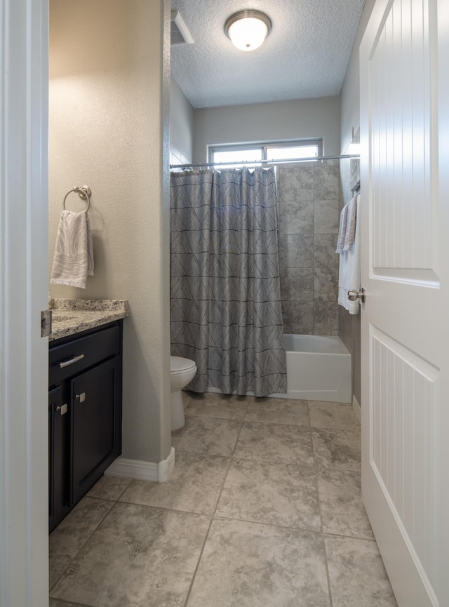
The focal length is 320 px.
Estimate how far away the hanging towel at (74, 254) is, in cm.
151.5
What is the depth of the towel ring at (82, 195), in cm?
156.0
